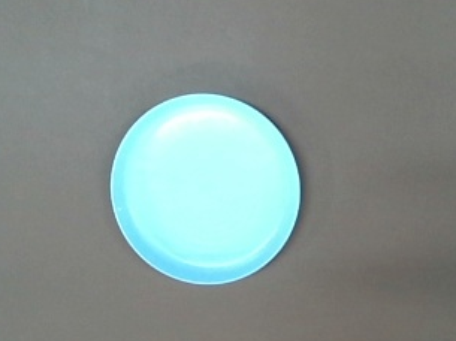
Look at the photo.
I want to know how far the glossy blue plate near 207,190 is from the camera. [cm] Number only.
57.3

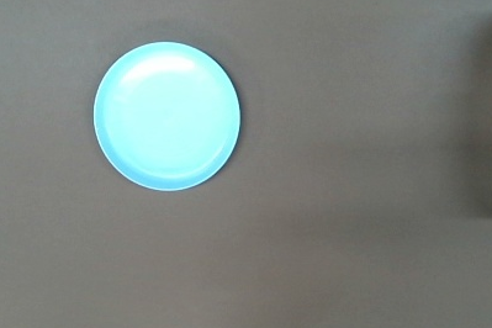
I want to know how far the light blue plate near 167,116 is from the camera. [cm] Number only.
61.1

